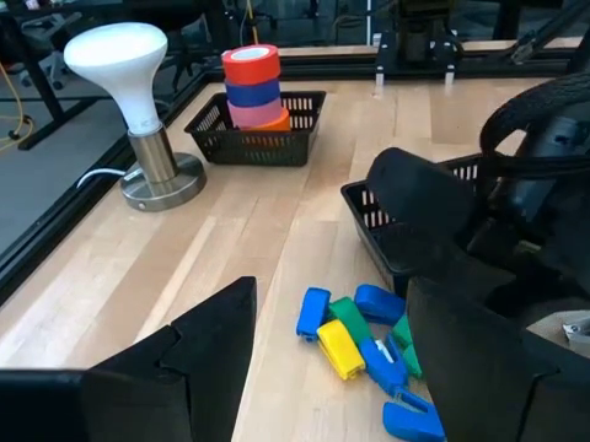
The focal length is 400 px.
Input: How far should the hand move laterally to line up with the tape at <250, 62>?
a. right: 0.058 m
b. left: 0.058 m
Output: b. left: 0.058 m
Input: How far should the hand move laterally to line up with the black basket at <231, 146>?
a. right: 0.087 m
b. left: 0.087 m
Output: b. left: 0.087 m
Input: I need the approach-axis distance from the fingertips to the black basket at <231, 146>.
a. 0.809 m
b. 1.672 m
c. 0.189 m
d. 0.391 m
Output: d. 0.391 m
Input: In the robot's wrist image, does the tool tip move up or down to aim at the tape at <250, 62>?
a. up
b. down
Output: a. up
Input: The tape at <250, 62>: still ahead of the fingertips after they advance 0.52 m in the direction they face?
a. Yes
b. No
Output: b. No
